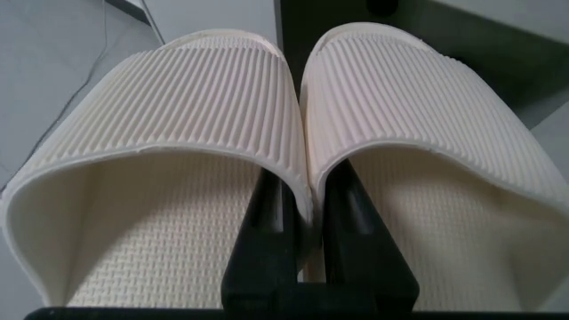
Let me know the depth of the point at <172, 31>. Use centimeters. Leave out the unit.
70.0
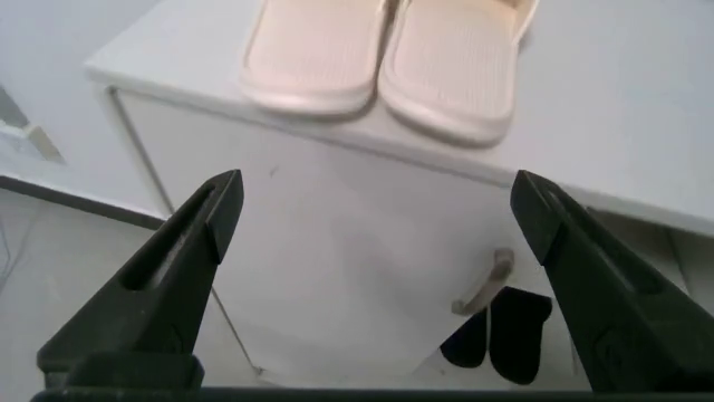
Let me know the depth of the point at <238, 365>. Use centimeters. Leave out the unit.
79.7
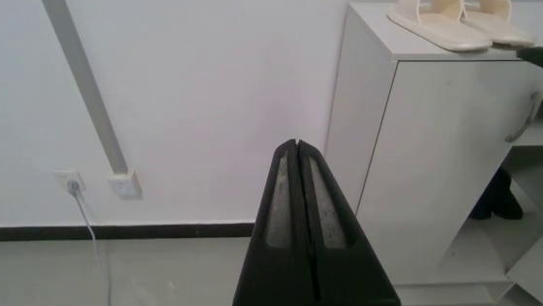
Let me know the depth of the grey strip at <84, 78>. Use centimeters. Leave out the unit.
66.0
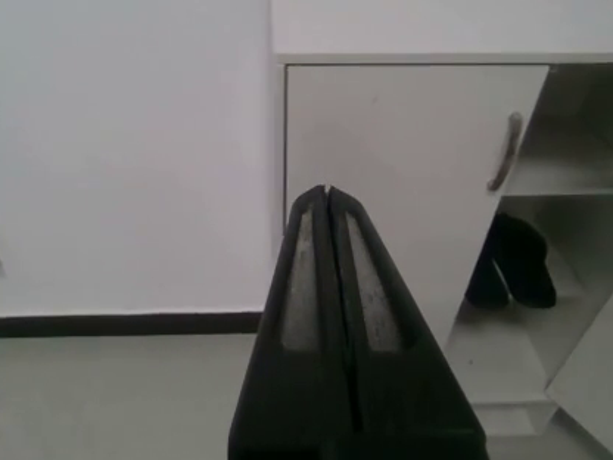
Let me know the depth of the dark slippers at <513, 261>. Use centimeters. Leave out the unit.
75.7
